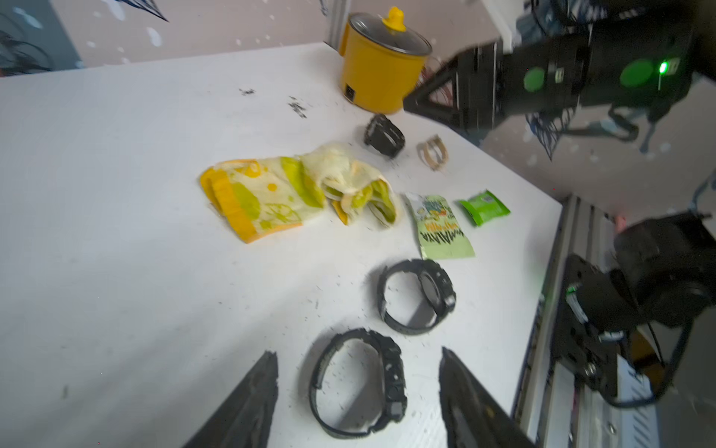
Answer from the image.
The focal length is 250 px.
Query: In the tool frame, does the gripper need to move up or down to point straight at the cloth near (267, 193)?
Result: down
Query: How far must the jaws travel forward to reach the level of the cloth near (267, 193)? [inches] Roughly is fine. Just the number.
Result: 9
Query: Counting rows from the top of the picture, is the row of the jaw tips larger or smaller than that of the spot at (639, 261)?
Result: larger
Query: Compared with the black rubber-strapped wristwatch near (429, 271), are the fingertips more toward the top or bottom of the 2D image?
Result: bottom
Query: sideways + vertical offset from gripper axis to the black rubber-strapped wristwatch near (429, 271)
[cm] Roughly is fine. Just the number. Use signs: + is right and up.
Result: [8, -8]
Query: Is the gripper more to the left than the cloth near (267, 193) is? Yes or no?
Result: no
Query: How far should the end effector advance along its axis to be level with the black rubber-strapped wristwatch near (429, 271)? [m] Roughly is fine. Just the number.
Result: 0.16
